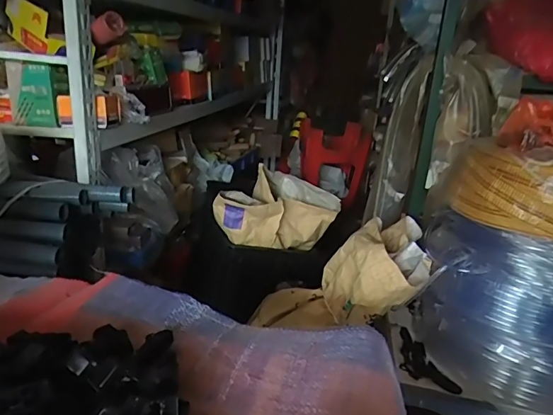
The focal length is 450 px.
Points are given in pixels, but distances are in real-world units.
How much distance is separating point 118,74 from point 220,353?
32.86 inches

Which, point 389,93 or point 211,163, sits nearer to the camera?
point 389,93

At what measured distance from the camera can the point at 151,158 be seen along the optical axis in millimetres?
1272

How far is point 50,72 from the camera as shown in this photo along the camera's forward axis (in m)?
0.954

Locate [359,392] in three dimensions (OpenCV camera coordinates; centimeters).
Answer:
(7.9, 17.6, 42.5)

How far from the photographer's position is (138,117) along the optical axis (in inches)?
42.87

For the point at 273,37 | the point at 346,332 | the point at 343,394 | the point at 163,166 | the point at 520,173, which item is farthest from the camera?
the point at 273,37

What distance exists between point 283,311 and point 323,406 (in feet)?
1.836

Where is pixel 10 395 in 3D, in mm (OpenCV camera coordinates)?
(-182, 129, 307)

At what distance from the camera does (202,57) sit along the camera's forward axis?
56.56 inches

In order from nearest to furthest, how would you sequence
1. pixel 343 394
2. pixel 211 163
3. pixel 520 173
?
pixel 343 394 < pixel 520 173 < pixel 211 163

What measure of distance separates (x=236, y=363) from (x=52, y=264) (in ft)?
1.383

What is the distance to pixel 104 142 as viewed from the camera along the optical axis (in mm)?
1024

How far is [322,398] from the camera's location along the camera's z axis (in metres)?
0.418

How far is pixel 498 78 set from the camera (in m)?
0.888

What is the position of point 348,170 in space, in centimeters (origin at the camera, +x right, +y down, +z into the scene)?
(39.4, -20.3, 244.2)

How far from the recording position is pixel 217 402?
409mm

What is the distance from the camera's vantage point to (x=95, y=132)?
3.230 ft

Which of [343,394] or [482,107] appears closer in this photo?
[343,394]

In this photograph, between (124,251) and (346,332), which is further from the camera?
(124,251)

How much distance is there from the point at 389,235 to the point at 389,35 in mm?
1292

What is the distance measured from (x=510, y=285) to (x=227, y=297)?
3.789 ft

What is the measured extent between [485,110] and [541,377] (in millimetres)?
507
